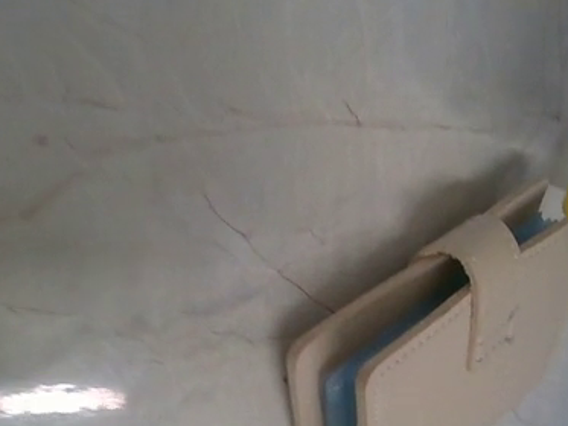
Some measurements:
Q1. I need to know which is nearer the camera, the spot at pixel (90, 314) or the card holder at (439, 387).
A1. The spot at pixel (90, 314), I think.

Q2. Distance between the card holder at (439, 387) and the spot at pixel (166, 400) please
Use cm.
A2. Straight line: 7.4 cm.

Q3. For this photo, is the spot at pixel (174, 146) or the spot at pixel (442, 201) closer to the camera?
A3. the spot at pixel (174, 146)

